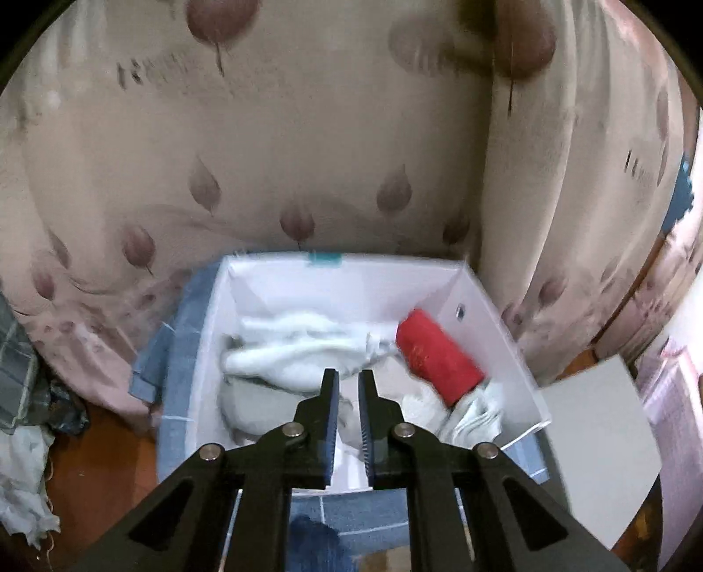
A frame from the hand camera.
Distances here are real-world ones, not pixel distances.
Could you work out the distance between point (285, 179) and point (378, 159)?
Answer: roughly 5.3 in
How much distance separates the camera from point (213, 268)?
Answer: roughly 16.4 in
Between point (426, 130) and point (213, 268), what's the distance?
Answer: roughly 15.6 in
What's the range from the camera to point (378, 159)?
Answer: roughly 13.2 in
What's the depth to point (426, 130)?
Answer: roughly 11.8 in
Tell me how far it is between point (493, 115) and point (266, 310).
Answer: roughly 14.2 in
Depth order question: does point (401, 394) come after point (266, 310) going away from the camera?
Answer: no
Estimate the distance between the camera and point (493, 115).
Answer: roughly 8.4 in
